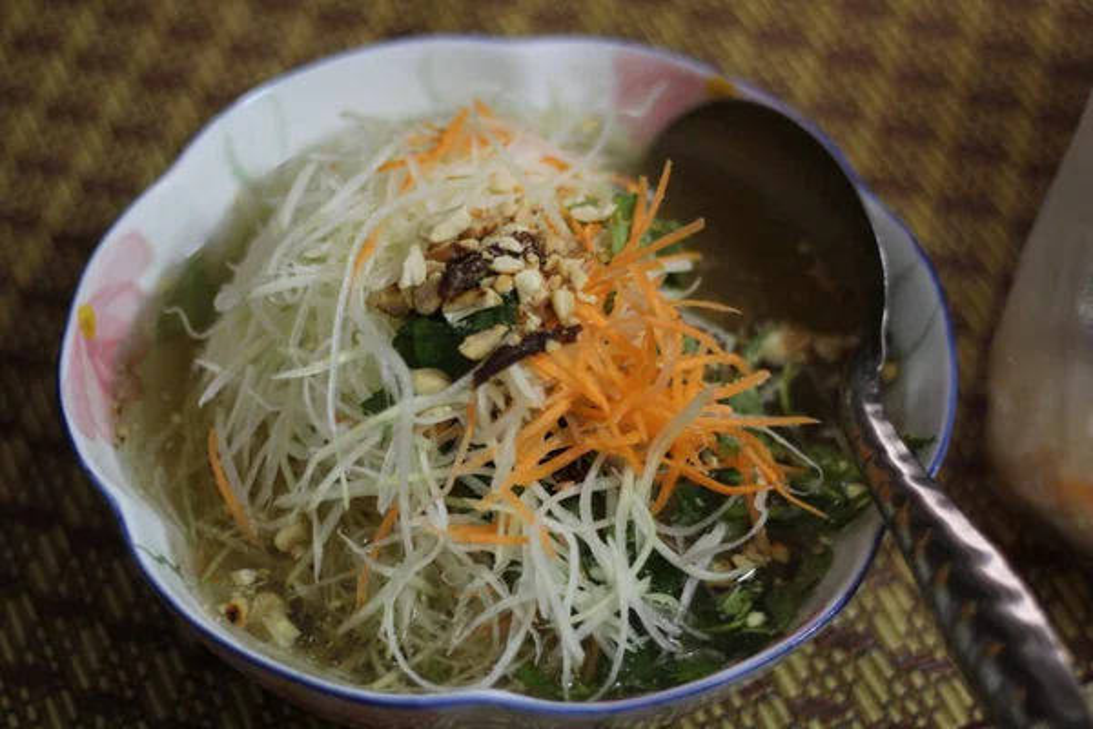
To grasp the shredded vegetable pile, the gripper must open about 12 cm.
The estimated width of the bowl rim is 16 cm.
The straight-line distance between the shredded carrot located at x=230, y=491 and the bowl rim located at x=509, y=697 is 8 cm.
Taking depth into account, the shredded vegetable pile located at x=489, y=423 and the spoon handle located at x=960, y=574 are 9 cm apart.
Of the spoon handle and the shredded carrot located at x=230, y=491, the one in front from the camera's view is the spoon handle.
